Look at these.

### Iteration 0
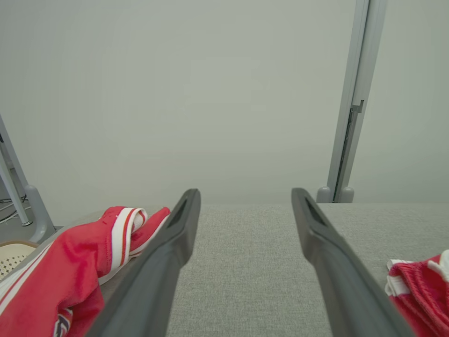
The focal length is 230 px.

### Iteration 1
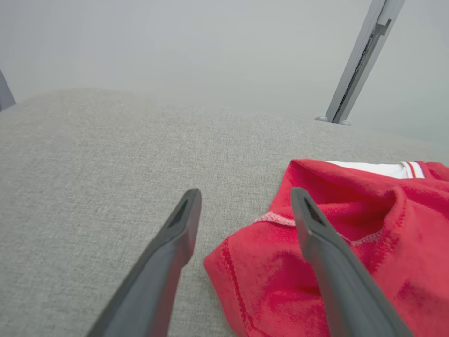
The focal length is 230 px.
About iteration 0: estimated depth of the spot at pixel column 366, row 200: 69.6 cm
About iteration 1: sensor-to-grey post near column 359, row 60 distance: 57.6 cm
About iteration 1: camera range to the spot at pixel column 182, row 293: 13.3 cm
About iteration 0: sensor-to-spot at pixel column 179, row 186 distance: 76.4 cm
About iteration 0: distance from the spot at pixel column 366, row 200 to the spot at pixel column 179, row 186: 61.2 cm
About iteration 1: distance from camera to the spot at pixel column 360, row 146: 29.1 cm
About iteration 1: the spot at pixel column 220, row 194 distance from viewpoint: 19.4 cm
